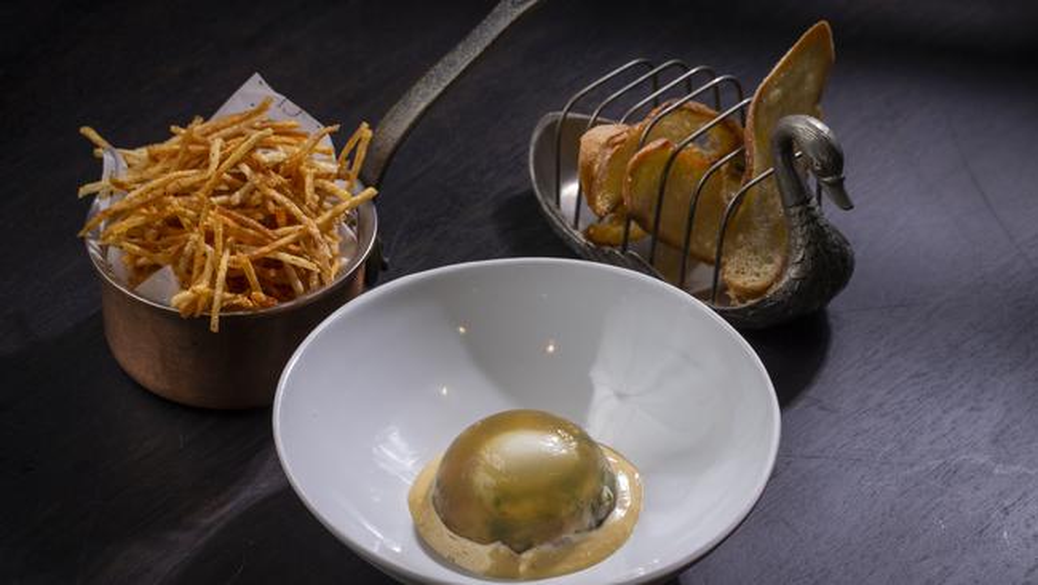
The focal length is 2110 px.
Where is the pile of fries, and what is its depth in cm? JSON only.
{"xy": [230, 208], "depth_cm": 96.7}
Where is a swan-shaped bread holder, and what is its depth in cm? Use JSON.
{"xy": [647, 254], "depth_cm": 108.9}
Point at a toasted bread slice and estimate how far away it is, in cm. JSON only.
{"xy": [764, 200], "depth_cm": 104.5}
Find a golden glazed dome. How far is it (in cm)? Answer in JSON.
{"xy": [522, 481], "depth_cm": 86.8}
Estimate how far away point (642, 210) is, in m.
1.052
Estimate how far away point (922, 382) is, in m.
1.037
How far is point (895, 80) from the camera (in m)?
1.271
